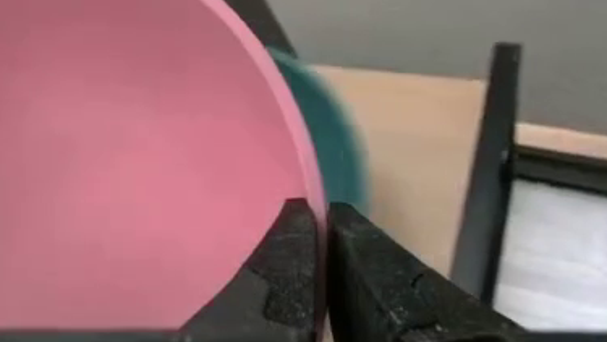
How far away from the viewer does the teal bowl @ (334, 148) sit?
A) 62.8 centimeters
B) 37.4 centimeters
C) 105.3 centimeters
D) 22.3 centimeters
D) 22.3 centimeters
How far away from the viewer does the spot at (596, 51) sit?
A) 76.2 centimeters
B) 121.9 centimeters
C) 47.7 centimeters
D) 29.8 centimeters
B) 121.9 centimeters
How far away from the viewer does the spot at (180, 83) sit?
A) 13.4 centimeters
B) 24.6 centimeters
A) 13.4 centimeters
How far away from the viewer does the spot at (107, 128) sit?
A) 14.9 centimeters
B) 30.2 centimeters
A) 14.9 centimeters
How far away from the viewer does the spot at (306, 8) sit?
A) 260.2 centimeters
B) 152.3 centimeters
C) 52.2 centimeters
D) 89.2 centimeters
B) 152.3 centimeters
